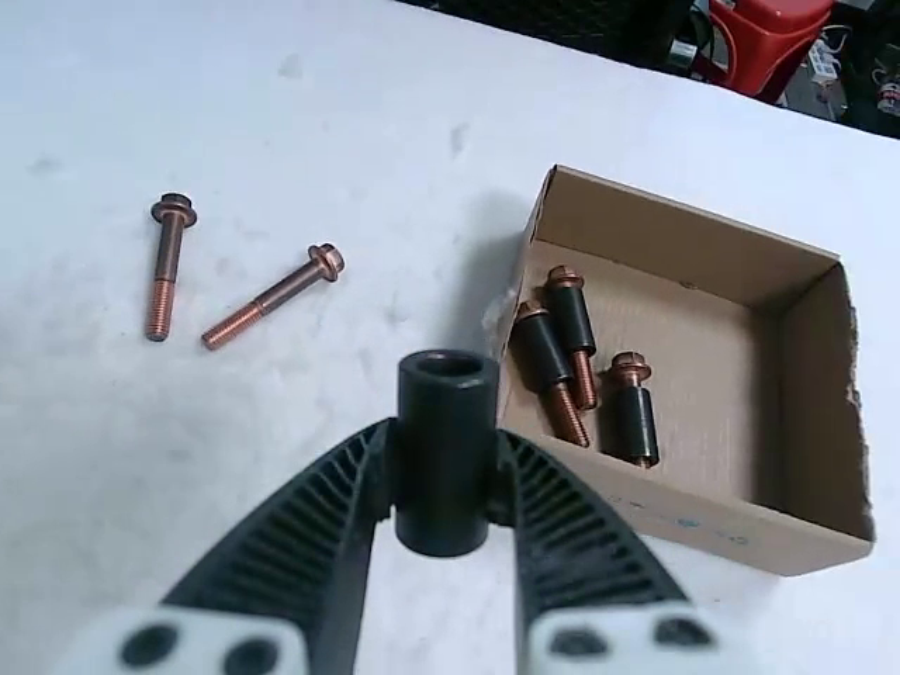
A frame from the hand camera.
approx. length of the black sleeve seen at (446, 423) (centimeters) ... 4.3
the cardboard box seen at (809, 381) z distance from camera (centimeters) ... 30.9
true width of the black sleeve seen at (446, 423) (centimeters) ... 2.0
